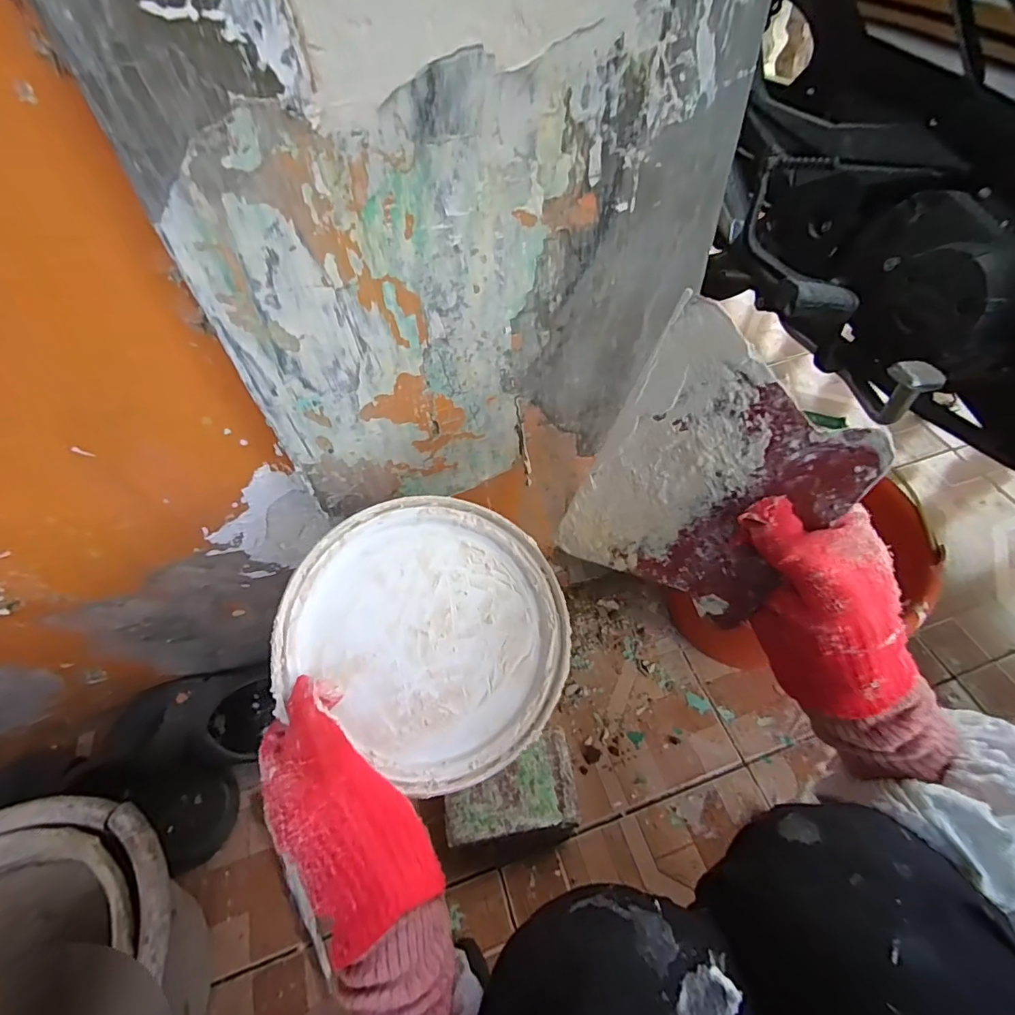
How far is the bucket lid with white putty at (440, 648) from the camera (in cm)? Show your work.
Opposite edges: (421, 495), (421, 799)
Real size ≈ 19.4 cm
Size in pixels = 799 − 495 = 304 px
Focal length ≈ 500 px
Depth = focal length × real size / size in pixels = 500 × 19.4 / 304 = 31.9 cm
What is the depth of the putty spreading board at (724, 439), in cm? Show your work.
Opposite edges: (718, 305), (580, 560)
Real size ≈ 16.3 cm
Size in pixels = √((718 − 580)² + (560 − 305)²) = 290 px
Depth = focal length × real size / size in pixels = 500 × 16.3 / 290 = 28.1 cm
